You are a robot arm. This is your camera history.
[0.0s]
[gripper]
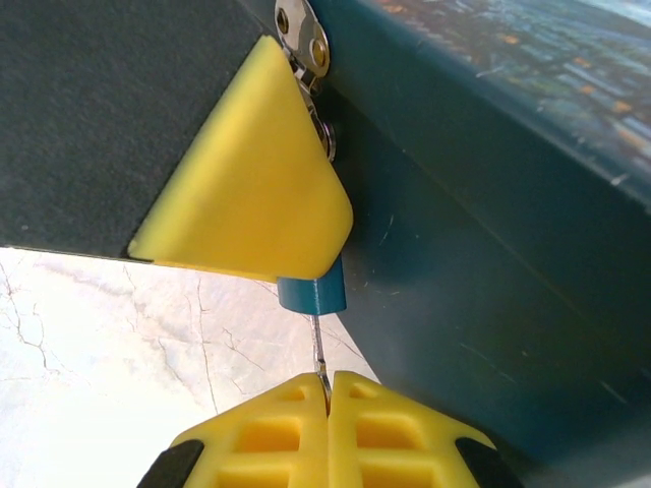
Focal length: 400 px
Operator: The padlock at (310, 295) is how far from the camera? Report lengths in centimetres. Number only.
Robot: 8.2
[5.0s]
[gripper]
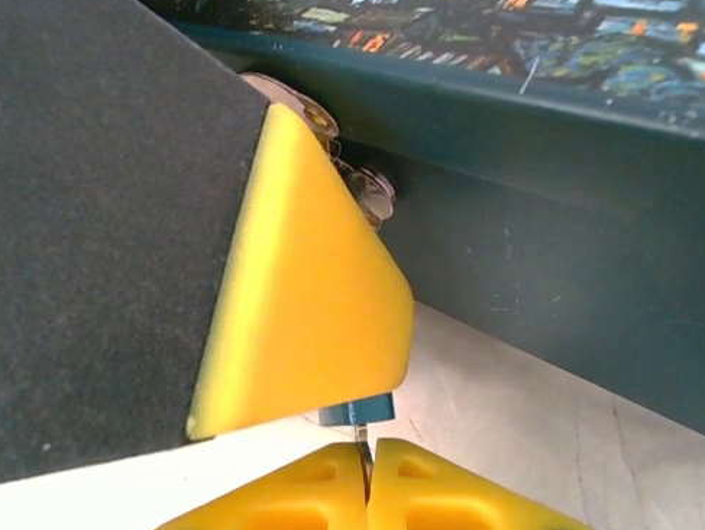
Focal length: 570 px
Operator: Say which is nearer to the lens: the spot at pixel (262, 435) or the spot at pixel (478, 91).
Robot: spot at pixel (478, 91)
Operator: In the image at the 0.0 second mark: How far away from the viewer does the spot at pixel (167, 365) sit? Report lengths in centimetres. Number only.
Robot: 16.8
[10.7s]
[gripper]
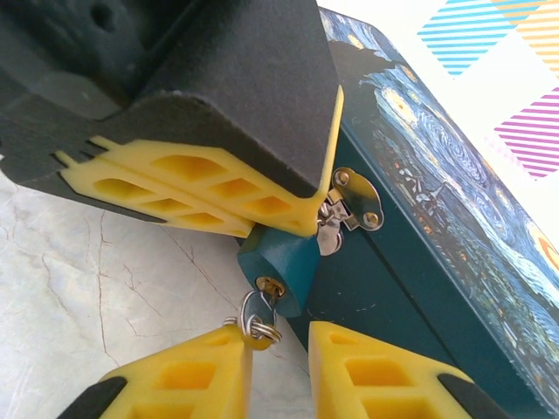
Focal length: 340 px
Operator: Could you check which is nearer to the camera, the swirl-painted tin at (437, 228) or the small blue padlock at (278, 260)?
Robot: small blue padlock
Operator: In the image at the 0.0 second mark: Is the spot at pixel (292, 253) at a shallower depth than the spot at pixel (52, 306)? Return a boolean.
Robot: True
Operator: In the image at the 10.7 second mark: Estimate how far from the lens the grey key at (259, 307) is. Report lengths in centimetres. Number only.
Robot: 8.6
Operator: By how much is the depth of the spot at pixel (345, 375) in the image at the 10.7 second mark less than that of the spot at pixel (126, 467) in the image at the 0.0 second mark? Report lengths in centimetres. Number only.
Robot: 8.7
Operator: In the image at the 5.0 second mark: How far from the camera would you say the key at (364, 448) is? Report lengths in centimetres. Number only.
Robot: 8.7
